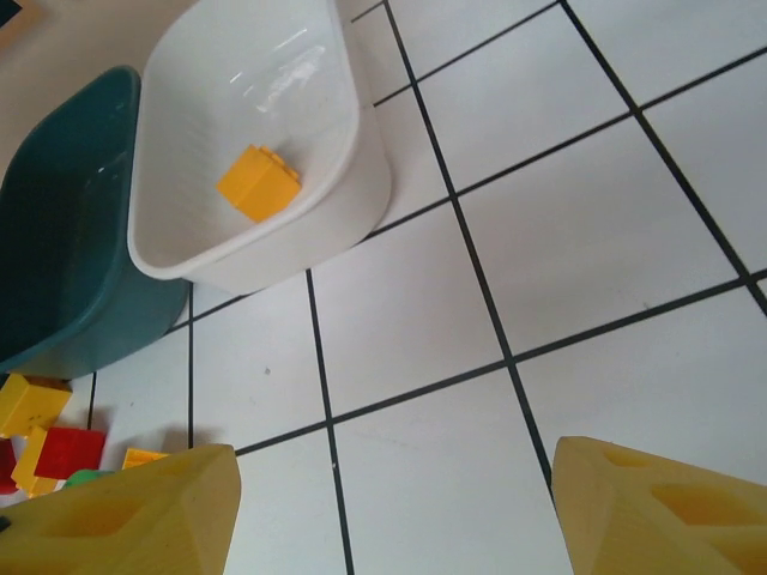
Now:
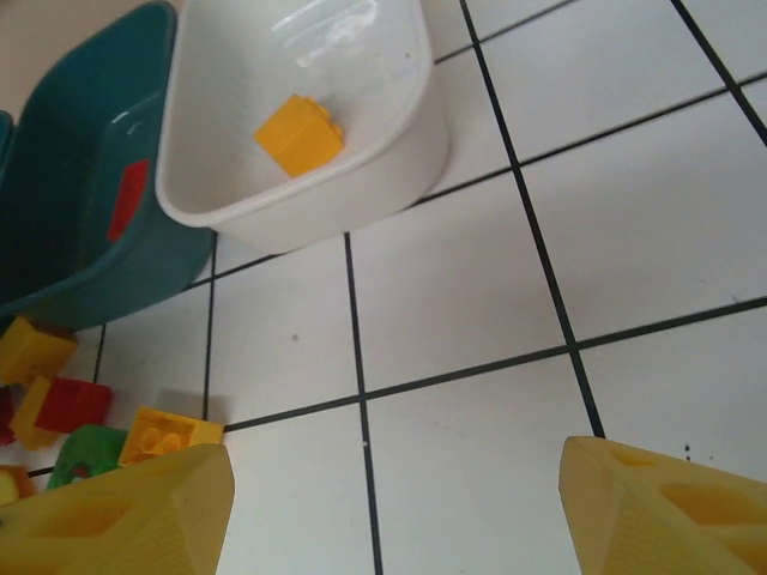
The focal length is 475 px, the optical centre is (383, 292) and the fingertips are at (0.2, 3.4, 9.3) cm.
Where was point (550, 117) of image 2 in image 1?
[482, 148]
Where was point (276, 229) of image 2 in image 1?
[243, 272]
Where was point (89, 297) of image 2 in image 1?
[77, 349]
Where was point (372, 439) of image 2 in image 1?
[340, 460]
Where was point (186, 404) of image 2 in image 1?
[172, 442]
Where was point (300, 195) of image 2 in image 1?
[263, 239]
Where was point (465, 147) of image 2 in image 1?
[408, 181]
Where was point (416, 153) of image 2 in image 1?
[360, 192]
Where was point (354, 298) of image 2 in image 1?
[317, 329]
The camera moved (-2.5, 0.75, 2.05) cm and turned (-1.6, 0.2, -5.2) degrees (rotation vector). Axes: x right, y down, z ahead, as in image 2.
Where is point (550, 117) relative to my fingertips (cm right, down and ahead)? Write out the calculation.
Same point in image 1: (482, 148)
Lens distortion: small
Without the rotation = (482, 148) rotated by (1.6, -0.2, 5.2) degrees = (494, 143)
Disparity in x = 494 - 550 = -56 px
Pixels from centre = 494 - 383 = 111 px
Depth = (focal length · move right - pixels from centre · move ahead) / disparity = (475 · (-2.5) - 111 · 2.05) / (-56) = (-1187.5 - 227.55) / (-56) = -1415.05 / (-56) = 25.3 cm
Right of the camera = (x - centre x) · depth / focal length = (550 - 383) · 25.3 / 475 = 8.9 cm
Down from the camera = (y - centre y) · depth / focal length = (117 - 292) · 25.3 / 475 = -9.3 cm
Offset = (right, down, depth) - fingertips = (8.9, -9.3, 25.3) - (0.2, 3.4, 9.3) = (8.7, -12.7, 16.0) cm
Between the fingers? no
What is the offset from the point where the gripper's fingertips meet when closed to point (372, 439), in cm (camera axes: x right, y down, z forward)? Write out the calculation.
Same point in image 1: (340, 460)
Lens distortion: small
Without the rotation = (340, 460) rotated by (1.6, -0.2, 5.2) degrees = (324, 441)
Disparity in x = 324 - 372 = -48 px
Pixels from centre = 324 - 383 = -59 px
Depth = (focal length · move right - pixels from centre · move ahead) / disparity = (475 · (-2.5) - (-59) · 2.05) / (-48) = (-1187.5 - (-120.95)) / (-48) = -1066.55 / (-48) = 22.2 cm
Right of the camera = (x - centre x) · depth / focal length = (372 - 383) · 22.2 / 475 = -0.5 cm
Down from the camera = (y - centre y) · depth / focal length = (439 - 292) · 22.2 / 475 = 6.9 cm
Offset = (right, down, depth) - fingertips = (-0.5, 6.9, 22.2) - (0.2, 3.4, 9.3) = (-0.7, 3.5, 12.9) cm
Between the fingers? no
